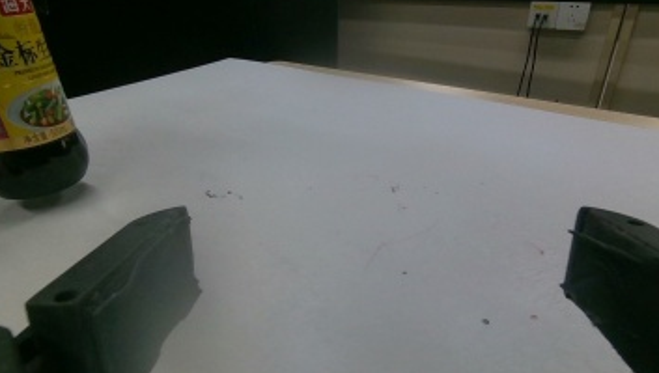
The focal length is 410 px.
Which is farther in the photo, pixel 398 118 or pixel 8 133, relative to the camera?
pixel 398 118

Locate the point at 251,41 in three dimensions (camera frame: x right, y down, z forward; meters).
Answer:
(-0.245, -0.454, 1.290)

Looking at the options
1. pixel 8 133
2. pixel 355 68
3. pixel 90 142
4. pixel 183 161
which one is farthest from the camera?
pixel 355 68

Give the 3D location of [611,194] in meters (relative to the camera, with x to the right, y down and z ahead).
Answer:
(0.194, 0.006, 0.272)

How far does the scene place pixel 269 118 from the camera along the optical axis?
17.21 inches

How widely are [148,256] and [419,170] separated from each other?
10.30 inches

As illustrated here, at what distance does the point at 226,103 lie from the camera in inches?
19.23

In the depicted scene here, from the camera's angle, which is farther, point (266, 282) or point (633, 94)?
point (633, 94)

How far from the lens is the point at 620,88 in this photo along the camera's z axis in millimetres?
1272

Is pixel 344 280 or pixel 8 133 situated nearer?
pixel 344 280

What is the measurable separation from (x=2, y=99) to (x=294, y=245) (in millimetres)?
194

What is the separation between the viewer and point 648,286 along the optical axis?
0.07 metres

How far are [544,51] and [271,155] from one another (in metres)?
1.33

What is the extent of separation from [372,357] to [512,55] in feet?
4.88

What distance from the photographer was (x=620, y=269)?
0.250 ft

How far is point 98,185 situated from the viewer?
1.027 ft

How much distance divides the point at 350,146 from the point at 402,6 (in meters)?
1.39

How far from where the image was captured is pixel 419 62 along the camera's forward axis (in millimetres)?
1616

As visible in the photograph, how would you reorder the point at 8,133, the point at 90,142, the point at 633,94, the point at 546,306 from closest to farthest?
1. the point at 546,306
2. the point at 8,133
3. the point at 90,142
4. the point at 633,94

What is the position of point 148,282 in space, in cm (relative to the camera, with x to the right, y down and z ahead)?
(-3.2, 1.7, 7.3)

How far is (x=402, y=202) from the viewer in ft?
0.90

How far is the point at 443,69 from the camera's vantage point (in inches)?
61.95

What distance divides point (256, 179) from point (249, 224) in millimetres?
60
